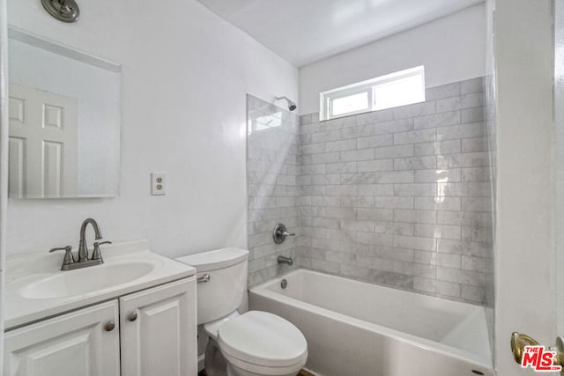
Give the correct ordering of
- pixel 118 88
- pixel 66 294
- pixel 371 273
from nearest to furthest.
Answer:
pixel 66 294 < pixel 118 88 < pixel 371 273

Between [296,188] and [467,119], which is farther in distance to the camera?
[296,188]

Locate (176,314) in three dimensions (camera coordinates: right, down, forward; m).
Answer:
(-0.45, 0.55, 1.09)

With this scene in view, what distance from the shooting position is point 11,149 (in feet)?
3.41

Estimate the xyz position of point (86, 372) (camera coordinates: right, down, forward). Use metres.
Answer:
(-0.65, 0.62, 0.84)

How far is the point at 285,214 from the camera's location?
2.53 metres

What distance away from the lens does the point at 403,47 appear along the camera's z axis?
212 centimetres

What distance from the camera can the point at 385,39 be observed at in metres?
2.20

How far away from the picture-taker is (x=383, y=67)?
2.22 metres

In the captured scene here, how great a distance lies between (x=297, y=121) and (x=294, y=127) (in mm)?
90

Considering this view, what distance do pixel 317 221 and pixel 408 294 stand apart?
1.00 metres

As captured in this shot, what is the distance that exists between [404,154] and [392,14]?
1.06 metres

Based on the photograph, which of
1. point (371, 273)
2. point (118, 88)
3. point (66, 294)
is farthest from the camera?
point (371, 273)

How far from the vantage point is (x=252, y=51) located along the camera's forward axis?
2193 mm

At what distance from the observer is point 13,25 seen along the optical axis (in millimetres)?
1061

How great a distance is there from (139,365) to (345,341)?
1155 mm

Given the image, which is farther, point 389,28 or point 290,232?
point 290,232

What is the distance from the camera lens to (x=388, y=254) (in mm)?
2184

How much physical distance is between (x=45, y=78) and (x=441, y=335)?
2.84 metres

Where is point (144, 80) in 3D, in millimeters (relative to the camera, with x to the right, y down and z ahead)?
(-808, -630, 1482)

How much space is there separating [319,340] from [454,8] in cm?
254

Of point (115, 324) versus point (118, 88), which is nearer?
point (115, 324)

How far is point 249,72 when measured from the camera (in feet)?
7.12
